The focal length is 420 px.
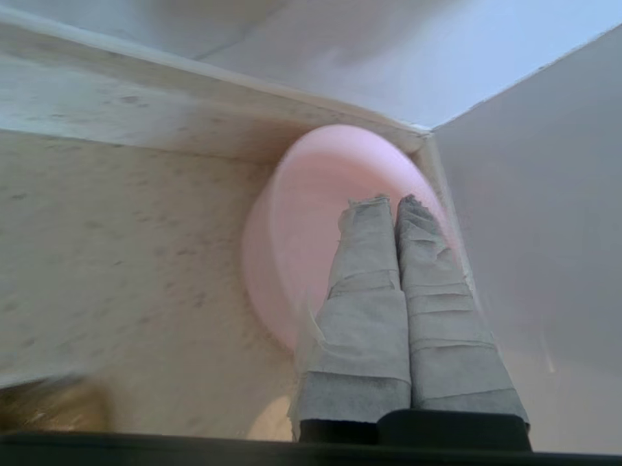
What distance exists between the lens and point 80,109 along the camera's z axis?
16.3 centimetres

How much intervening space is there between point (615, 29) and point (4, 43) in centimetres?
25.2

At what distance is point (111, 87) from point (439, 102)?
0.173 m

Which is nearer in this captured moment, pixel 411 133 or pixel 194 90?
pixel 194 90

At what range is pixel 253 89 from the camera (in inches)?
7.36

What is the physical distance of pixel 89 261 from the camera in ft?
0.559

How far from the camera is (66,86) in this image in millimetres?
152

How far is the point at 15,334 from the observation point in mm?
150

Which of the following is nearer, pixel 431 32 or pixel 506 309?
pixel 431 32

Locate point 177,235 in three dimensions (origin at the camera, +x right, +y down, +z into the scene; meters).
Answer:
(-0.060, 0.001, 0.195)

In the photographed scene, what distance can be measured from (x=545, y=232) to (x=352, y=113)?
12.7 centimetres

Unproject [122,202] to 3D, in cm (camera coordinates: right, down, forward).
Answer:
(-7.9, -1.3, 18.4)

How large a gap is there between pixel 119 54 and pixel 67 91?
0.88 inches

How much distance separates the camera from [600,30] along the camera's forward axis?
19.8cm

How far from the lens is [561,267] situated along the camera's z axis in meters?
0.218

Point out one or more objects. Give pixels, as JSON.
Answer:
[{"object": "bowl", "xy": [309, 221]}]

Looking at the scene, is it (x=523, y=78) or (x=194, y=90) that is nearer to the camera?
(x=194, y=90)

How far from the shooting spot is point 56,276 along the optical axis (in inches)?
6.39
